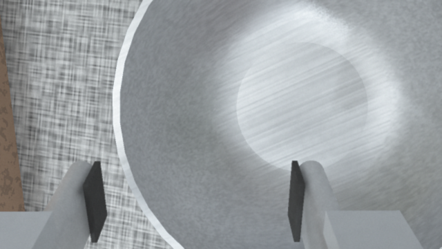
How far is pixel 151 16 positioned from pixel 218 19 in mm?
32

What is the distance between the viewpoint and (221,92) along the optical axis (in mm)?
202

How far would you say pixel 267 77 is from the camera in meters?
0.198

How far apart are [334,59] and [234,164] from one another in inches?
2.52

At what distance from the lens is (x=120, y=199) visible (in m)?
0.223

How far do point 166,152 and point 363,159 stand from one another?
0.084 m

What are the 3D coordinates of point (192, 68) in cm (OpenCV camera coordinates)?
(-1.2, -2.5, 19.4)

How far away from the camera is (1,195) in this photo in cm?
21.9

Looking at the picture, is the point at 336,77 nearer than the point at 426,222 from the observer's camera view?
No

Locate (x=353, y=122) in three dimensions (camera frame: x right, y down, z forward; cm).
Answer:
(5.7, -0.1, 19.1)

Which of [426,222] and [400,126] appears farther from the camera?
[400,126]

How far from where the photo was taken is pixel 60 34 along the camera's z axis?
223 mm

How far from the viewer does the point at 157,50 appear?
0.181m

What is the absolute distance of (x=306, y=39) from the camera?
0.193 meters

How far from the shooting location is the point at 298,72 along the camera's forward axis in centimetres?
19.4

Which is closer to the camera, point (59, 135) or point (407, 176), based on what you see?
point (407, 176)

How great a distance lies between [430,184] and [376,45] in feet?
0.195
